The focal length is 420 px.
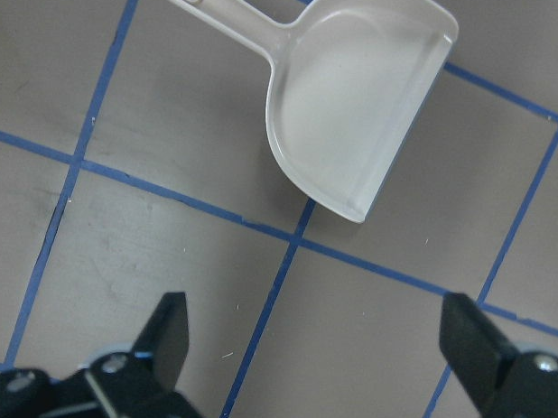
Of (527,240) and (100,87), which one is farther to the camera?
(527,240)

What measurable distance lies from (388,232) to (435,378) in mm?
186

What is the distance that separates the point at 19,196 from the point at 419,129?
16.89 inches

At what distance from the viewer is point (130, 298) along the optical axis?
43.9cm

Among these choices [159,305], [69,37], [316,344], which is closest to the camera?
[159,305]

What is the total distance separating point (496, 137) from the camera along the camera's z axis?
488 millimetres

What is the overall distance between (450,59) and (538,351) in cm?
44.2

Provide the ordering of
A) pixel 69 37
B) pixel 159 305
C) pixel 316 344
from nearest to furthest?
pixel 159 305
pixel 69 37
pixel 316 344

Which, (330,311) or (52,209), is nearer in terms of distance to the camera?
(52,209)

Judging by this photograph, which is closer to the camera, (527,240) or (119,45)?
(119,45)

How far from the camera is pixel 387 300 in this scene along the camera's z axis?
479 mm

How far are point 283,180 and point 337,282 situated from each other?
129 mm

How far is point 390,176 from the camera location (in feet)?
1.541

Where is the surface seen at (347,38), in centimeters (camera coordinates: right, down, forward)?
(7.2, -17.9, 43.8)

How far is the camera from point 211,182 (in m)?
0.444

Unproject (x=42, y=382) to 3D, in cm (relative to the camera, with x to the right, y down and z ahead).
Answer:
(-5.2, 3.8, 9.2)

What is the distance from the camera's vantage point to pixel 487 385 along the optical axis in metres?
0.109

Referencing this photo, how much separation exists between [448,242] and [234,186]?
0.841ft

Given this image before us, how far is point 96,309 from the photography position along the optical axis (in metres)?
0.435

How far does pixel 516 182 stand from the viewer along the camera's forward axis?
495 mm

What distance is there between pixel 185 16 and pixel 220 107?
0.098 metres

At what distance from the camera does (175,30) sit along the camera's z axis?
1.407ft

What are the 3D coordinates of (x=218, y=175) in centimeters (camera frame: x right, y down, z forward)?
(-6.4, -3.6, 44.4)
